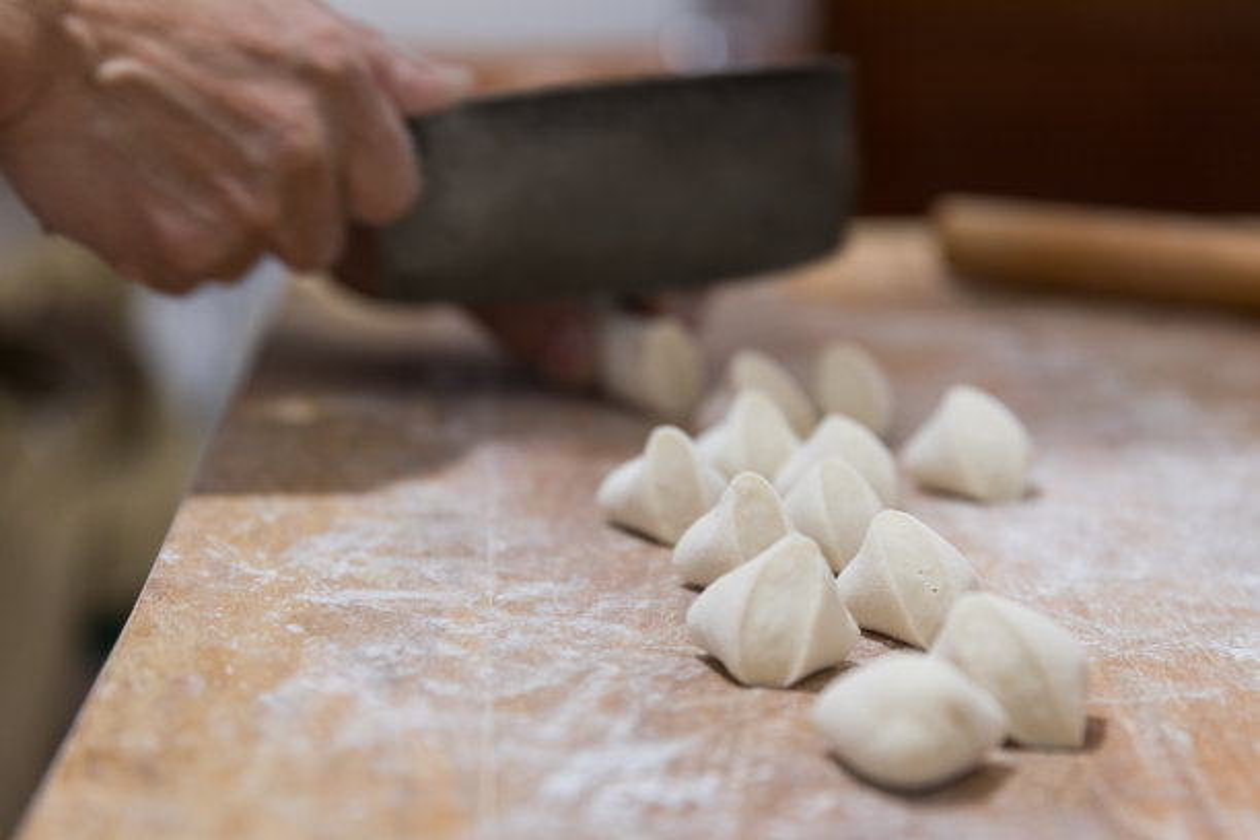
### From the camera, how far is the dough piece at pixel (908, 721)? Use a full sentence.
The camera sees the dough piece at pixel (908, 721) at a depth of 532 millimeters.

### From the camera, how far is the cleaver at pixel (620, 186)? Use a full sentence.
The camera sees the cleaver at pixel (620, 186) at a depth of 820 millimeters.

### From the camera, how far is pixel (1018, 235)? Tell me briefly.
The camera sees pixel (1018, 235) at a depth of 1050 millimeters.

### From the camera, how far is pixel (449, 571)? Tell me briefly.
The camera sees pixel (449, 571) at a depth of 650 millimeters.

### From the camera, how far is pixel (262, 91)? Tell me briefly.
The camera sees pixel (262, 91) at a depth of 748 millimeters.

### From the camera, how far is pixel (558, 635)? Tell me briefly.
The camera sees pixel (558, 635) at a depth of 608 millimeters.

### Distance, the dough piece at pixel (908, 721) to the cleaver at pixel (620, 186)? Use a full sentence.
A string stretched from the dough piece at pixel (908, 721) to the cleaver at pixel (620, 186) would measure 334 millimeters.

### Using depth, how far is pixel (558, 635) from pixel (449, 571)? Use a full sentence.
The segment joining pixel (558, 635) and pixel (449, 571) has a length of 55 millimeters.

